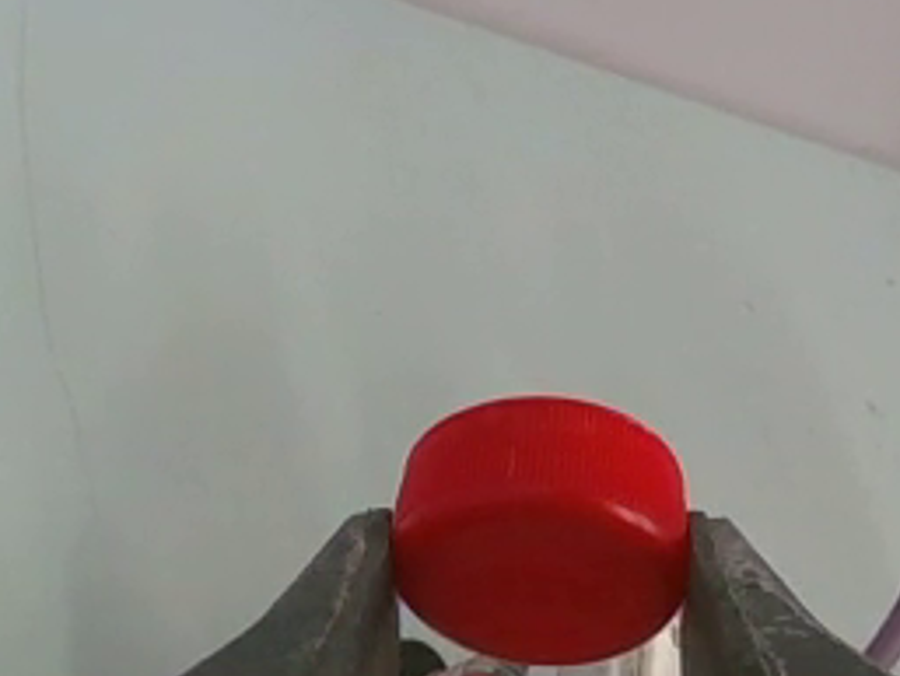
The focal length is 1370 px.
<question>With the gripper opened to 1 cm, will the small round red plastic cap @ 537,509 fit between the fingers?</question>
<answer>no</answer>
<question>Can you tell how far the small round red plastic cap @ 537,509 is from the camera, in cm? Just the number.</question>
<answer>13.5</answer>
